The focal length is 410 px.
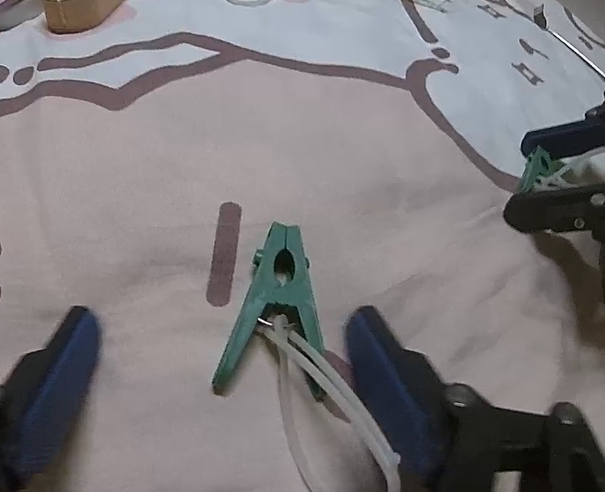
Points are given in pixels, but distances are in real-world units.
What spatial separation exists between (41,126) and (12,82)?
0.042m

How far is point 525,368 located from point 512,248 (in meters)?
0.052

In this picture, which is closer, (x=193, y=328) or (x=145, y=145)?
(x=193, y=328)

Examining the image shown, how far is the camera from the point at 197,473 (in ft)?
0.304

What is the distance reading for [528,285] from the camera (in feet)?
0.491

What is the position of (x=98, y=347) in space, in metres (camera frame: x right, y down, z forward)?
(-0.055, 0.030, 0.101)

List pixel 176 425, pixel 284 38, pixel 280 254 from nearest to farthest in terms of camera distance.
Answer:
pixel 176 425 < pixel 280 254 < pixel 284 38

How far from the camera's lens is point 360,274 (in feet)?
0.445

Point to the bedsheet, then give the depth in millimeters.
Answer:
(91, 164), 132 millimeters

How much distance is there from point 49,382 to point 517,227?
0.602 feet

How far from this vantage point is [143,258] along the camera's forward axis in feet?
0.393

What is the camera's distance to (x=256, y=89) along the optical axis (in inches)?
6.72

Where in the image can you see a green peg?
[280, 290]

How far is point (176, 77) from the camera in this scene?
0.541 ft

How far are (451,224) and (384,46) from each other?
0.419 ft

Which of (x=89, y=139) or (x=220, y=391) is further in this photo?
(x=89, y=139)

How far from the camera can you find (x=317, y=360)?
0.109 metres

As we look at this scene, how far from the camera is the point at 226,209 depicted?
5.33 inches

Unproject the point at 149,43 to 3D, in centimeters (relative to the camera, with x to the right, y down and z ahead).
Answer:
(-7.4, -10.2, 17.6)
